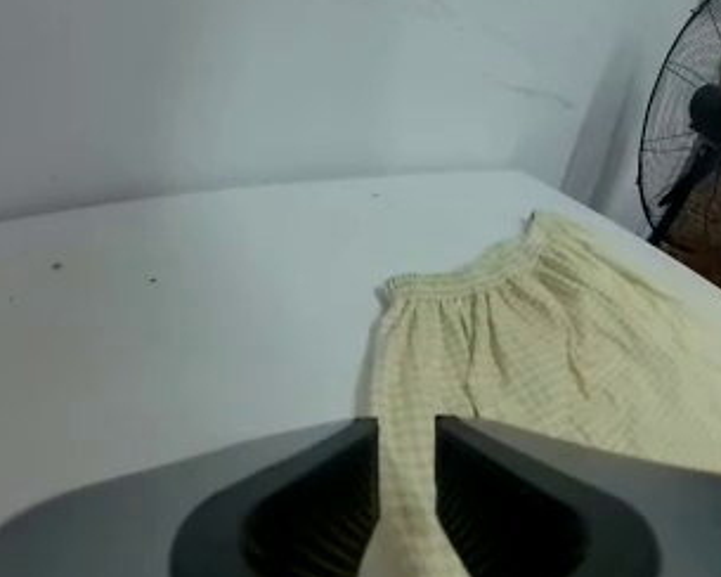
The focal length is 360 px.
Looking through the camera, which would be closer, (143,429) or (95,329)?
(143,429)

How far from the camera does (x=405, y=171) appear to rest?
1.415 ft

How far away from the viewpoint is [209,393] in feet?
0.521

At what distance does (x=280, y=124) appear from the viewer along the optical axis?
0.986ft

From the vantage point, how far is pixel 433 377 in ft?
0.571

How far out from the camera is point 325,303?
21.6 centimetres

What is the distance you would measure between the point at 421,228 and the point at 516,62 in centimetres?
33.8

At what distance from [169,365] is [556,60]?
0.669 meters

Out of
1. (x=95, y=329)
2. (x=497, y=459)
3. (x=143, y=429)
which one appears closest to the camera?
(x=497, y=459)

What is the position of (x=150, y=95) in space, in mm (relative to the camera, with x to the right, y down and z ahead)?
(-159, -137, 225)

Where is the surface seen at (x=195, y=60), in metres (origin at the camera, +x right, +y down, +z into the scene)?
(-0.129, -0.167, 0.227)

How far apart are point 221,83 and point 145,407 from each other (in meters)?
0.237

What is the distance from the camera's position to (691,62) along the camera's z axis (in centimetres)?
50.0

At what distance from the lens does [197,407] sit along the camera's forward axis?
153mm

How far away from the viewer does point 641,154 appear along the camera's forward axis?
0.602 metres

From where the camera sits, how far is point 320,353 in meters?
0.186

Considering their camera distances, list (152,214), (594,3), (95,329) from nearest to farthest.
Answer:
1. (95,329)
2. (152,214)
3. (594,3)

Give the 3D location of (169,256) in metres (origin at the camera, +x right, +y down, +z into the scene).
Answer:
(-0.125, -0.019, 0.222)

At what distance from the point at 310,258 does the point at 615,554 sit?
0.229m

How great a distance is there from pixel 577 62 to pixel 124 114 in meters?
0.713

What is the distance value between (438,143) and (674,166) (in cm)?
76.7

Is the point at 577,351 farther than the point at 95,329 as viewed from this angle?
Yes
